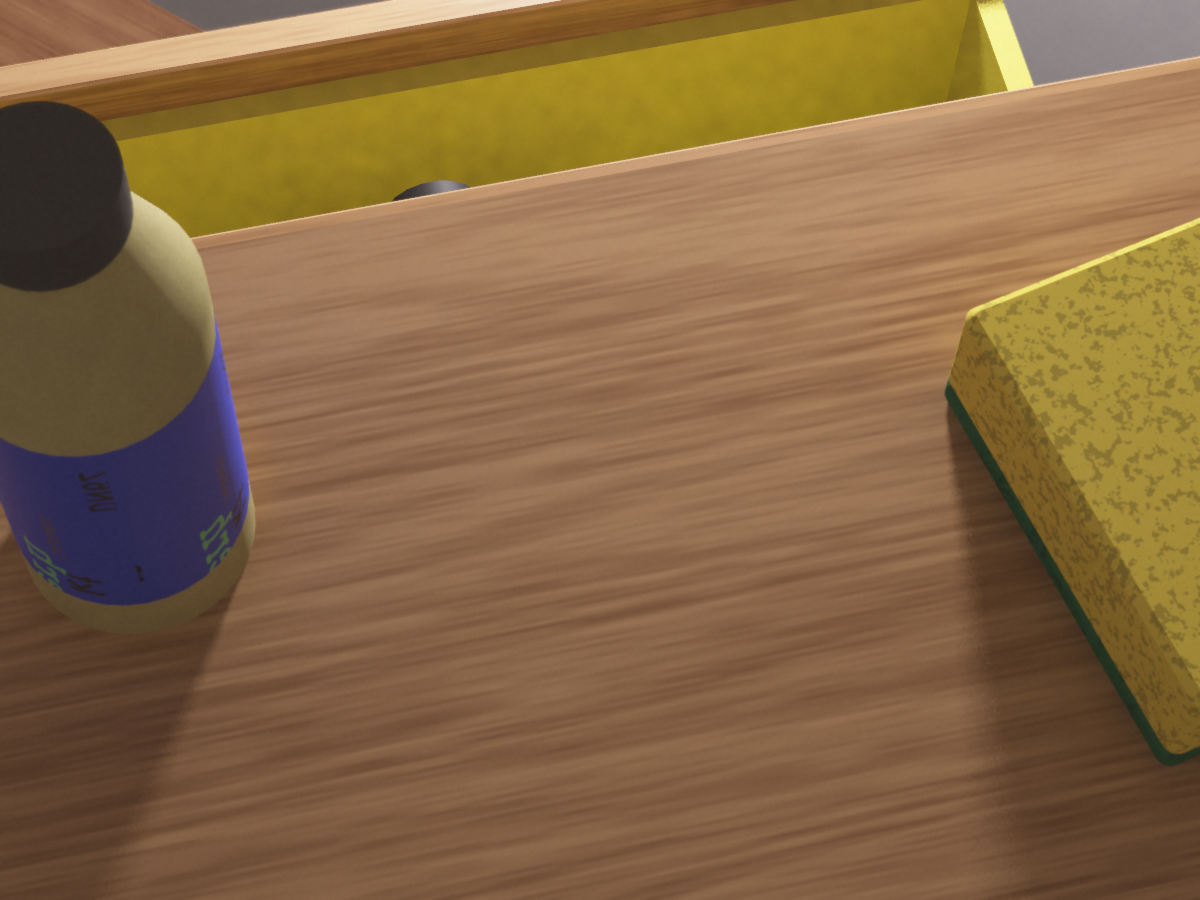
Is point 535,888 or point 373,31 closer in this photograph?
point 535,888

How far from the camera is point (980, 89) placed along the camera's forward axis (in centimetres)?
83.7

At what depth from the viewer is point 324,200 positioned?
84.6 cm

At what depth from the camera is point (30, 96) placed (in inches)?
30.61

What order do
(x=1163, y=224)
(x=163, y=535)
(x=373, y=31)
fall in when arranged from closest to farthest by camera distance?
(x=163, y=535)
(x=1163, y=224)
(x=373, y=31)

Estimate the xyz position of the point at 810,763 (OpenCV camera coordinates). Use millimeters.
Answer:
(43, 64, 550)

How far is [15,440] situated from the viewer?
0.486 metres

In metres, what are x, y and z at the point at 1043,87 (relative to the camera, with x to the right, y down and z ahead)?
(0.106, -0.087, 0.644)

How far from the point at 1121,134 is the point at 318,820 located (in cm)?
24.5

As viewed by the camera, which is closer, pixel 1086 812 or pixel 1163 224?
pixel 1086 812

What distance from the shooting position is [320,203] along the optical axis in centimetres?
84.7

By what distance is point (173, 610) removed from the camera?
554mm

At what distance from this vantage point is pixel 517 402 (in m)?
0.587

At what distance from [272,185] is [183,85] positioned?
5.4 centimetres

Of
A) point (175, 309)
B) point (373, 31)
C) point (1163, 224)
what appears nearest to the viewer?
point (175, 309)

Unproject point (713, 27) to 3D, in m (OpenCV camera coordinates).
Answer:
(0.035, -0.128, 0.817)

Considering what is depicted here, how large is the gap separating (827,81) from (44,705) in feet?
1.282

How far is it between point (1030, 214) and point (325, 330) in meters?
0.162

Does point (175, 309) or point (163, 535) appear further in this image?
point (163, 535)

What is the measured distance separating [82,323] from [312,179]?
0.376 meters

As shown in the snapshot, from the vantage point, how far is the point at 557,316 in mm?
597

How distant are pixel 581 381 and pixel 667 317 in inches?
0.99

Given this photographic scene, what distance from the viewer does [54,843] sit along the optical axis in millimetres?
539
